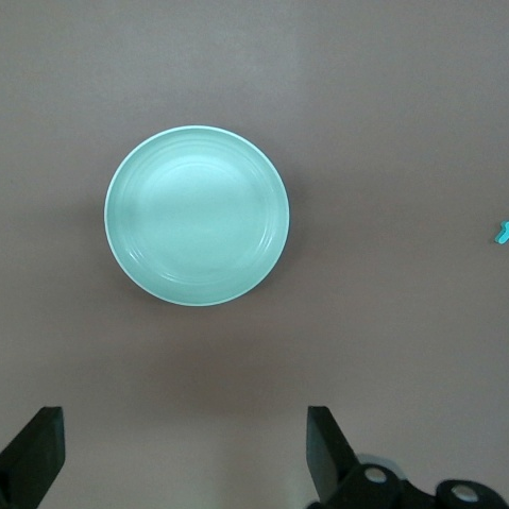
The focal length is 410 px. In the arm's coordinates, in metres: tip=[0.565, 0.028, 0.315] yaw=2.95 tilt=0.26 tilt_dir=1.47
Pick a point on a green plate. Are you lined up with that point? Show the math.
Green plate: at (199, 207)
Where the gripper would land: (195, 219)
Gap right in the picture ≈ 0.004 m
Gap up in the picture ≈ 0.013 m
Picture right, in the arm's axes = (cos(yaw), sin(yaw)) = (cos(2.95), sin(2.95)) = (-0.982, 0.190)
Picture up, in the arm's axes = (-sin(yaw), cos(yaw)) = (-0.190, -0.982)
Move = gap right × picture right + gap up × picture up = 0.004 × (-0.982, 0.190) + 0.013 × (-0.190, -0.982) = (-0.006, -0.012) m
Target = tip + move = (0.565, 0.028) + (-0.006, -0.012) = (0.559, 0.016) m
Distance to move = √((-0.006)² + (-0.012)²) = 0.013 m
Lined up (within 0.02 m)? 0.013 < 0.02, so yes
